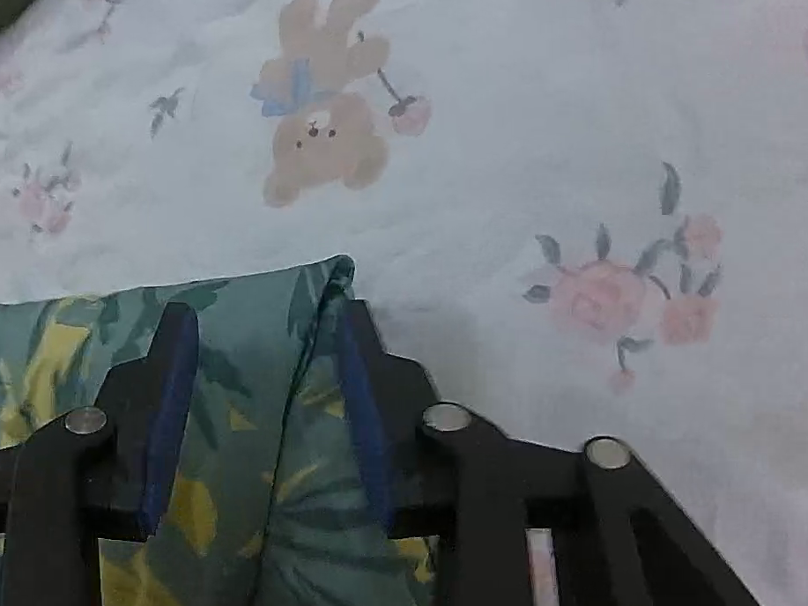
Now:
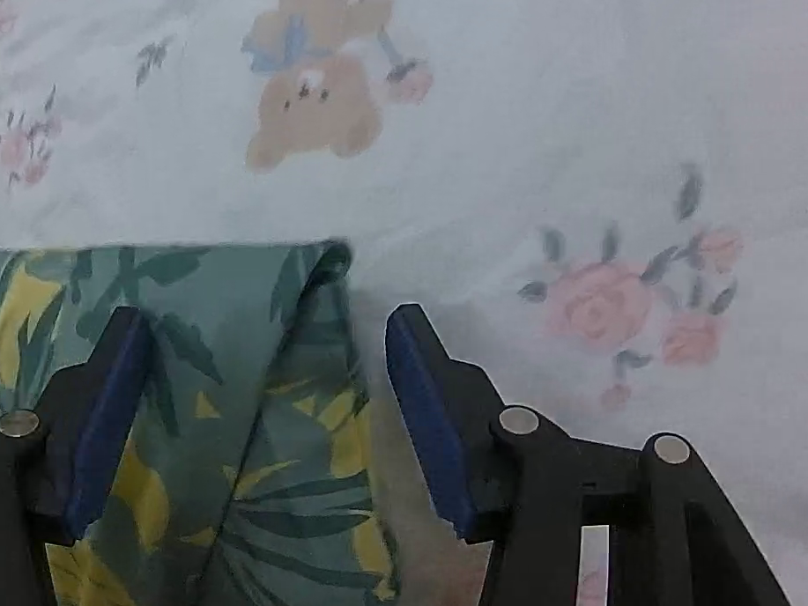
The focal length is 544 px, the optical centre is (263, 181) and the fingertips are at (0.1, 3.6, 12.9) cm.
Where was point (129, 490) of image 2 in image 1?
[179, 497]
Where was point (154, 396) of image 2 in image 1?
[194, 410]
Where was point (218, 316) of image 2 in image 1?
[239, 338]
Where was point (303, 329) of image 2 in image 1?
[322, 341]
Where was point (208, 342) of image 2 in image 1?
[234, 362]
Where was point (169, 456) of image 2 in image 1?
[211, 467]
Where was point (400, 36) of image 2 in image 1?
[398, 73]
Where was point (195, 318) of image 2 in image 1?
[219, 343]
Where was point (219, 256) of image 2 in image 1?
[236, 286]
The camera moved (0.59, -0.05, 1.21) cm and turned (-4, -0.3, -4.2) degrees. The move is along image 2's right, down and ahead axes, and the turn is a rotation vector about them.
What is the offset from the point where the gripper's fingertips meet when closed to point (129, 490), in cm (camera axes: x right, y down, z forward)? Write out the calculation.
Same point in image 1: (179, 497)
Lens distortion: too large to triangulate
Depth by eye ≈ 11.5 cm
Right of the camera ≈ -3.3 cm
Down from the camera ≈ 7.6 cm
From the fingertips = (right, down, depth) - fingertips = (-3.3, 7.6, 11.5) - (0.1, 3.6, 12.9) = (-3.4, 4.0, -1.4) cm
Is that point where the fingertips would close? no
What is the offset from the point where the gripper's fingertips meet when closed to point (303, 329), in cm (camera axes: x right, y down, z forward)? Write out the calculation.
Same point in image 1: (322, 341)
Lens distortion: too large to triangulate
Depth by eye ≈ 12.1 cm
Right of the camera = (x - centre x) × depth / focal length = (303 - 263) × 12.1 / 544 = 0.9 cm
Down from the camera = (y - centre y) × depth / focal length = (329 - 181) × 12.1 / 544 = 3.3 cm
From the fingertips = (right, down, depth) - fingertips = (0.9, 3.3, 12.1) - (0.1, 3.6, 12.9) = (0.8, -0.3, -0.8) cm
Is that point where the fingertips would close? yes
